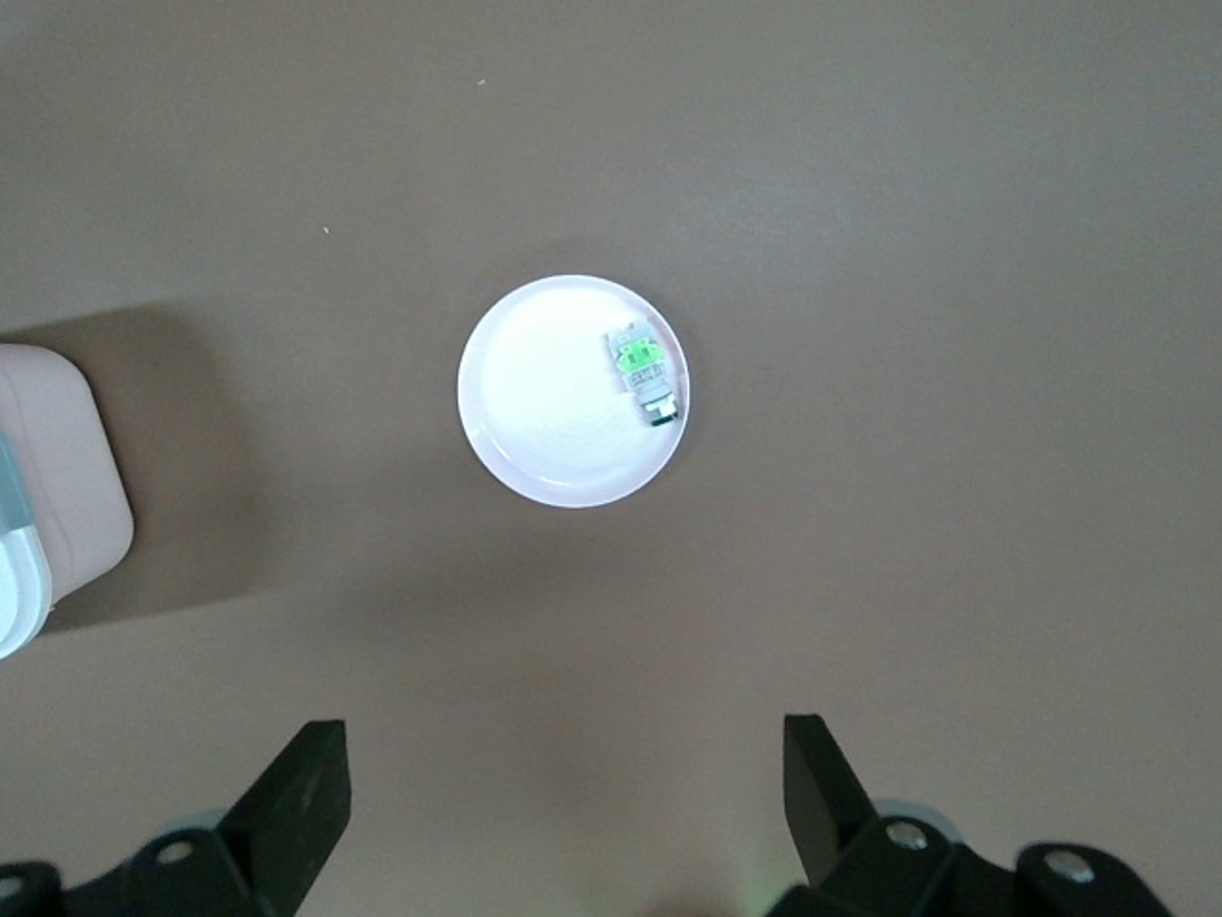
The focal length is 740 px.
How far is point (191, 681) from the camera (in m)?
0.66
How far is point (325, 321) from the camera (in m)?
0.60
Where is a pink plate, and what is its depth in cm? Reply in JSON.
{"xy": [545, 413], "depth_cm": 60.2}
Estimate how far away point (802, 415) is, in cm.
60.0
